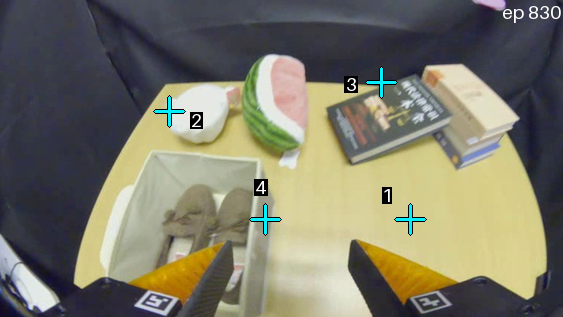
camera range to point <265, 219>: 37.0 cm
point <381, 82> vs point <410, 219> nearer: point <410, 219>
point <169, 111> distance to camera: 69.0 cm
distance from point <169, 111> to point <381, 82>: 73.5 cm
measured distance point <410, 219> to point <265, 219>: 28.0 cm
